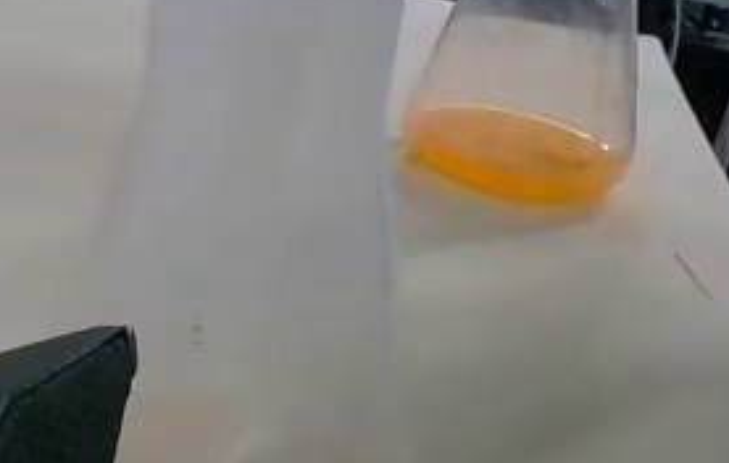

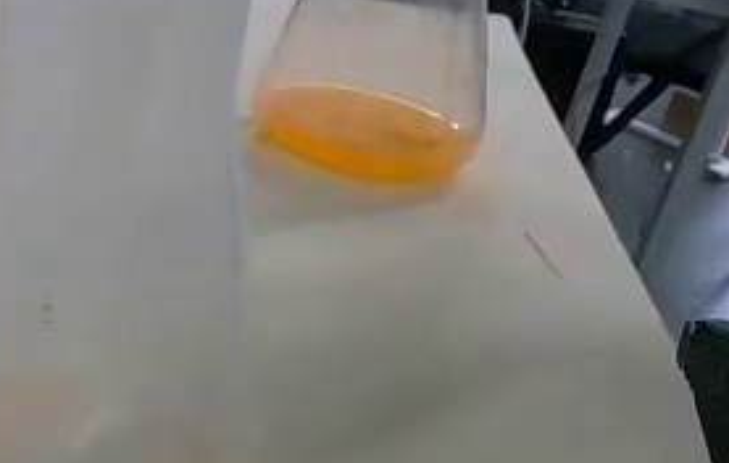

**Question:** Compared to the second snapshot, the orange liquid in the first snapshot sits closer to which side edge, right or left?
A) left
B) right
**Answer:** B)

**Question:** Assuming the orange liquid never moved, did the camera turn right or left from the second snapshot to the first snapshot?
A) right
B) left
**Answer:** B)

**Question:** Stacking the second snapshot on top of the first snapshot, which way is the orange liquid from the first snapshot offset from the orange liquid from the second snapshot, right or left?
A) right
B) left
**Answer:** A)

